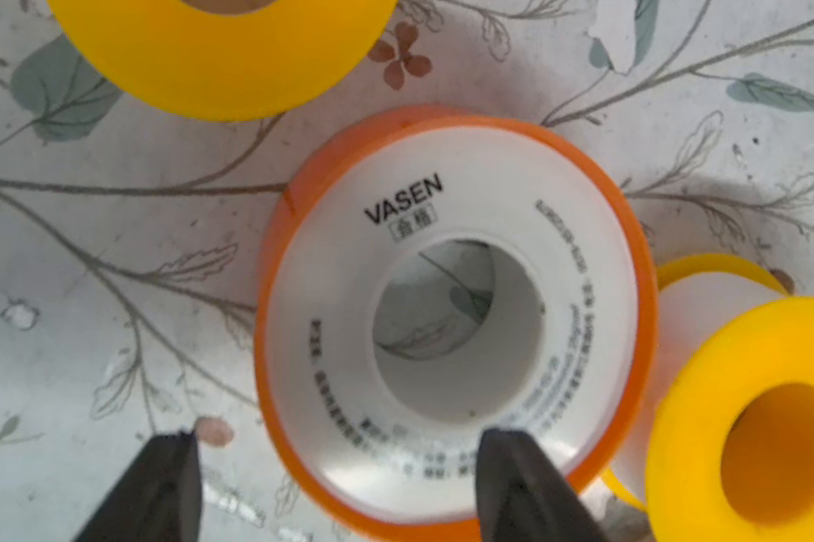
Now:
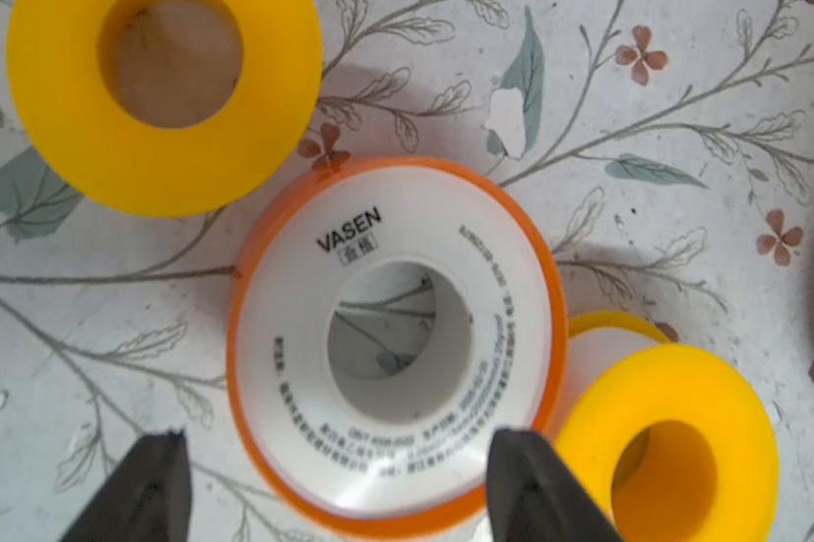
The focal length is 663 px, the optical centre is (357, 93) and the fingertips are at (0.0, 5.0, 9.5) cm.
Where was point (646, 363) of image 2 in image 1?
[771, 319]
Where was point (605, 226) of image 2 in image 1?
[721, 157]
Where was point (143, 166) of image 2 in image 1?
[190, 59]
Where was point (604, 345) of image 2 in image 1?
[716, 294]
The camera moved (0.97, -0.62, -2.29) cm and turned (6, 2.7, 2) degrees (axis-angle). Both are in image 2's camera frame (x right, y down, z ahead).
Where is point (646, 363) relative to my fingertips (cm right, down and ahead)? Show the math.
Match in image 1: (771, 319)
Lens distortion: small
Without the rotation = (771, 319) rotated by (-6, -2.7, -2) degrees = (753, 377)
Disparity in x = 753 - 646 = 107 px
Pixels from centre = 753 - 357 = 396 px
Depth = (focal length × move right - pixels from centre × move ahead) / disparity = (663 × 0.97 - 396 × (-2.29)) / 107 = (643.11 - (-906.84)) / 107 = 1549.95 / 107 = 14.5 cm
Right of the camera ≈ 6.4 cm
Down from the camera ≈ 5.6 cm
From the fingertips = (right, down, depth) - fingertips = (6.4, 5.6, 14.5) - (0.0, 5.0, 9.5) = (6.4, 0.6, 5.0) cm
Is that point where the fingertips would close? no
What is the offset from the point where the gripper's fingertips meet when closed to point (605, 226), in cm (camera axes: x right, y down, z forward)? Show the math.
Match in image 1: (721, 157)
Lens distortion: small
Without the rotation = (721, 157) rotated by (-6, -2.7, -2) degrees = (689, 213)
Disparity in x = 689 - 605 = 84 px
Pixels from centre = 689 - 357 = 332 px
Depth = (focal length × move right - pixels from centre × move ahead) / disparity = (663 × 0.97 - 332 × (-2.29)) / 84 = (643.11 - (-760.28)) / 84 = 1403.39 / 84 = 16.7 cm
Right of the camera ≈ 6.3 cm
Down from the camera ≈ 3.2 cm
From the fingertips = (right, down, depth) - fingertips = (6.3, 3.2, 16.7) - (0.0, 5.0, 9.5) = (6.3, -1.8, 7.2) cm
Is that point where the fingertips would close? no
